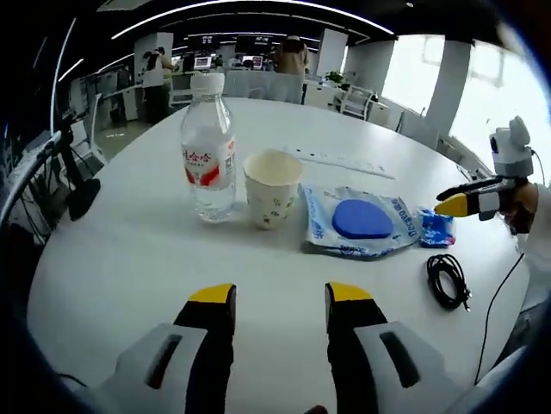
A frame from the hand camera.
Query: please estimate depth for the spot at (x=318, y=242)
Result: 215 mm.
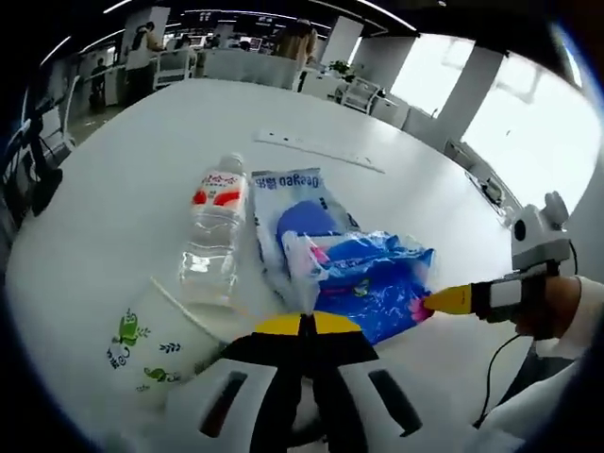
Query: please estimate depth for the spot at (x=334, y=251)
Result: 160 mm.
